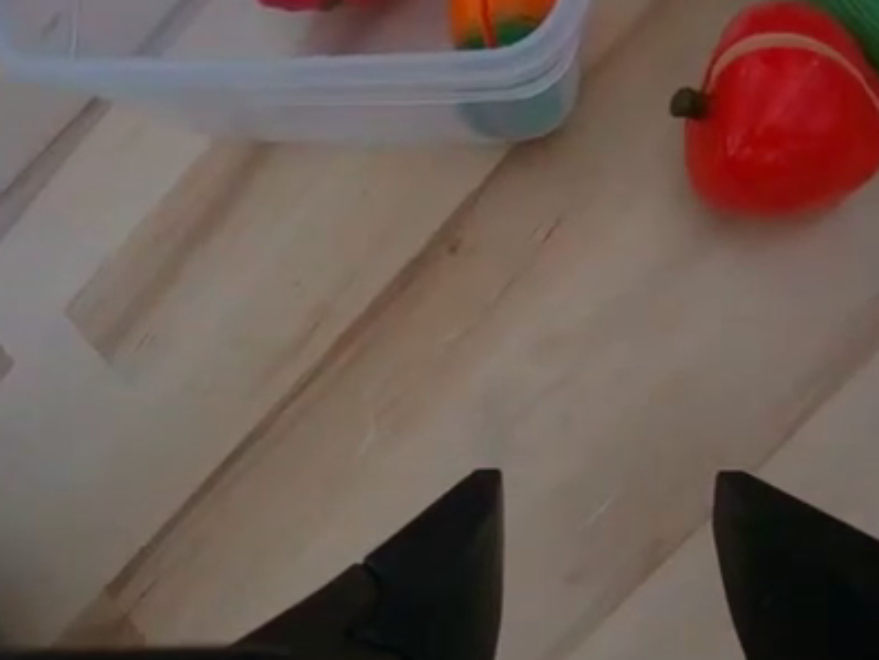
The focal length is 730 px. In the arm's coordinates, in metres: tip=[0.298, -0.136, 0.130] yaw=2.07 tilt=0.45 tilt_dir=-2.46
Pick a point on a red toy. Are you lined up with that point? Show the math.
Red toy: pixel (788, 112)
Going straight down, the gripper lands at: (613, 480)
Error right in the picture ~ 0.049 m
Error up in the picture ~ 0.102 m
Picture right, in the arm's axes = (cos(yaw), sin(yaw)) = (cos(2.07), sin(2.07)) = (-0.479, 0.878)
Picture up, in the arm's axes = (-sin(yaw), cos(yaw)) = (-0.878, -0.479)
Move = error right * picture right + error up * picture up = 0.049 * (-0.479, 0.878) + 0.102 * (-0.878, -0.479) = (-0.113, -0.006) m
Goal = tip + move = (0.298, -0.136) + (-0.113, -0.006) = (0.185, -0.142) m
Length of the move = sqrt((-0.113)**2 + (-0.006)**2) = 0.113 m
Lined up (within 0.02 m)? 0.113 >= 0.02, so no
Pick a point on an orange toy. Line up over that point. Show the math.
Orange toy: pixel (504, 21)
Going straight down, the gripper lands at: (613, 480)
Error right in the picture ~ -0.032 m
Error up in the picture ~ 0.144 m
Picture right, in the arm's axes = (cos(yaw), sin(yaw)) = (cos(2.07), sin(2.07)) = (-0.479, 0.878)
Picture up, in the arm's axes = (-sin(yaw), cos(yaw)) = (-0.878, -0.479)
Move = error right * picture right + error up * picture up = -0.032 * (-0.479, 0.878) + 0.144 * (-0.878, -0.479) = (-0.111, -0.097) m
Goal = tip + move = (0.298, -0.136) + (-0.111, -0.097) = (0.187, -0.233) m
Length of the move = sqrt((-0.111)**2 + (-0.097)**2) = 0.147 m
Lined up already (within 0.02 m)? 0.147 >= 0.02, so no
